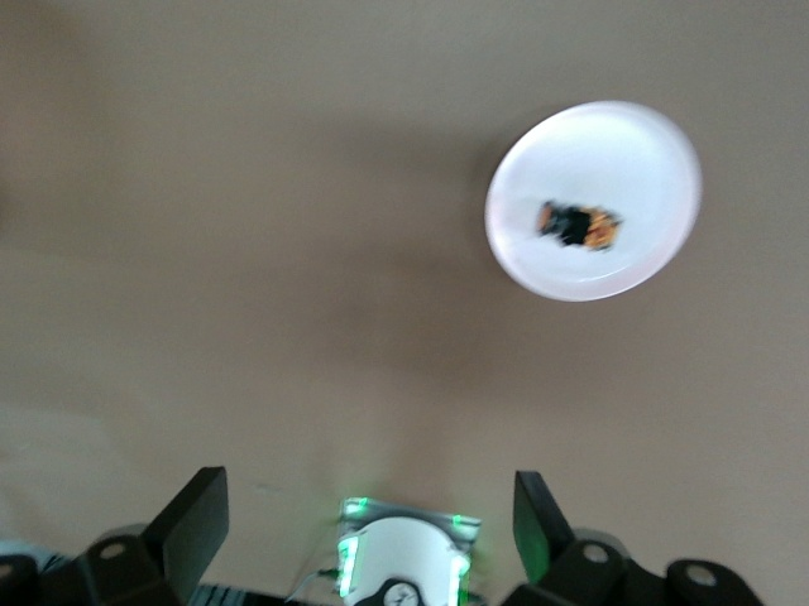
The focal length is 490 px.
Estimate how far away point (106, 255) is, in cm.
54.7
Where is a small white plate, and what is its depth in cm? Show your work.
Pixel: (616, 158)
Edges: (493, 251), (694, 150)
Span in the image = sqrt((694 - 493)^2 + (251 - 150)^2) = 225 px
Physical span: about 20.0 cm
Depth = focal length * physical span / span in the image = 490 * 20.0 / 225 = 43.6 cm
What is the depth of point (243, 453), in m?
0.662
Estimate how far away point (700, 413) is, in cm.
55.8
